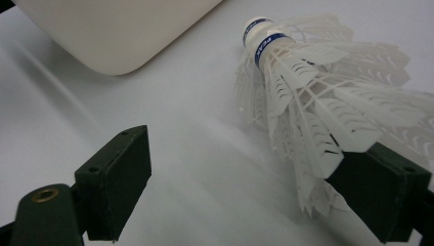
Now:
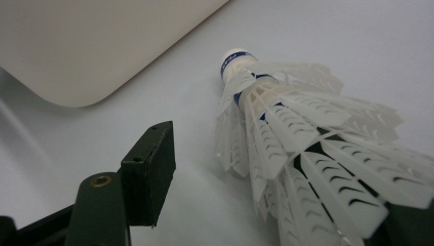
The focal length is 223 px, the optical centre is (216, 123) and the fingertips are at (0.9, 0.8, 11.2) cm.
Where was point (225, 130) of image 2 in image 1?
[248, 90]
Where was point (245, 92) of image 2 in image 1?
[263, 54]
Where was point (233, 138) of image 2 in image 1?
[256, 97]
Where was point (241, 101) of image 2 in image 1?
[260, 64]
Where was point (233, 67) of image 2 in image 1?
[253, 33]
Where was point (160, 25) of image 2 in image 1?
out of view
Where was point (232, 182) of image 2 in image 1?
[256, 134]
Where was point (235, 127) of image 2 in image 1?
[258, 88]
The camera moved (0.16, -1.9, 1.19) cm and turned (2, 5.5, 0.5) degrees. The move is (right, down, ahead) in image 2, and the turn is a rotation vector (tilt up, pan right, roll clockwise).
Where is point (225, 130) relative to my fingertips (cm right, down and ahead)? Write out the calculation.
Same point in image 1: (248, 90)
Lens distortion: small
With the camera's turn undone = (248, 90) rotated by (-2, -5.5, -0.5) degrees = (226, 98)
Parallax in y = 98 − 130 = -32 px
Pixels from centre = 98 − 123 = -25 px
Depth = (focal length × move down − pixels from centre × move ahead) / parallax = (223 × (-1.9) − (-25) × 1.19) / (-32) = (-423.7 − (-29.75)) / (-32) = -393.95 / (-32) = 12.3 cm
Right of the camera = (x − centre x) × depth / focal length = (225 − 216) × 12.3 / 223 = 0.5 cm
Down from the camera = (y − centre y) × depth / focal length = (130 − 123) × 12.3 / 223 = 0.4 cm
Offset = (right, down, depth) − fingertips = (0.5, 0.4, 12.3) − (0.9, 0.8, 11.2) = (-0.4, -0.4, 1.1) cm
If I closed now, would that point be between the fingertips? maybe
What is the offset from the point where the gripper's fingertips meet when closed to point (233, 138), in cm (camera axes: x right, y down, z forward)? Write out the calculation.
Same point in image 1: (256, 97)
Lens distortion: small
With the camera's turn undone = (256, 97) rotated by (-2, -5.5, -0.5) degrees = (234, 105)
Parallax in y = 105 − 138 = -33 px
Pixels from centre = 105 − 123 = -18 px
Depth = (focal length × move down − pixels from centre × move ahead) / parallax = (223 × (-1.9) − (-18) × 1.19) / (-33) = (-423.7 − (-21.42)) / (-33) = -402.28 / (-33) = 12.2 cm
Right of the camera = (x − centre x) × depth / focal length = (233 − 216) × 12.2 / 223 = 0.9 cm
Down from the camera = (y − centre y) × depth / focal length = (138 − 123) × 12.2 / 223 = 0.8 cm
Offset = (right, down, depth) − fingertips = (0.9, 0.8, 12.2) − (0.9, 0.8, 11.2) = (0.0, 0.0, 1.0) cm
If I closed now, would that point be between the fingertips? maybe
